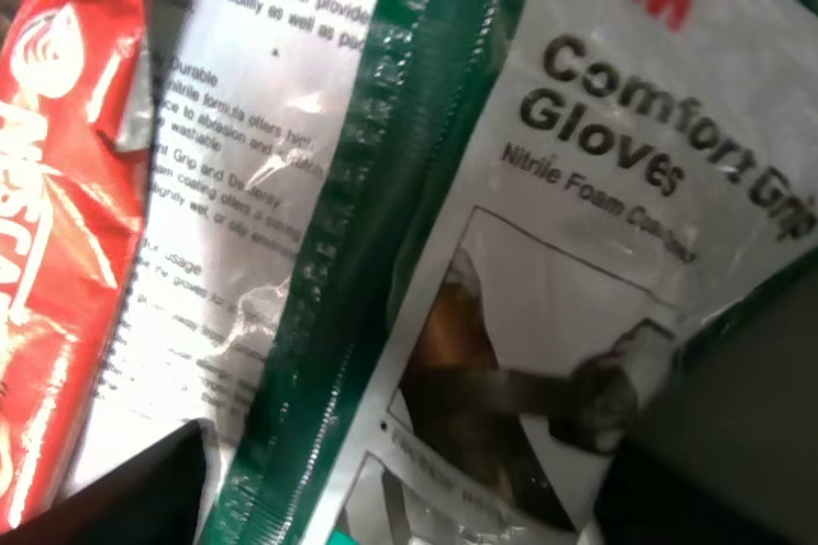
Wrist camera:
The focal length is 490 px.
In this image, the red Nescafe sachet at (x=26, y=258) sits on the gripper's left.
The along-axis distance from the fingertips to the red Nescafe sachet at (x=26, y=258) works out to 0.9 cm.
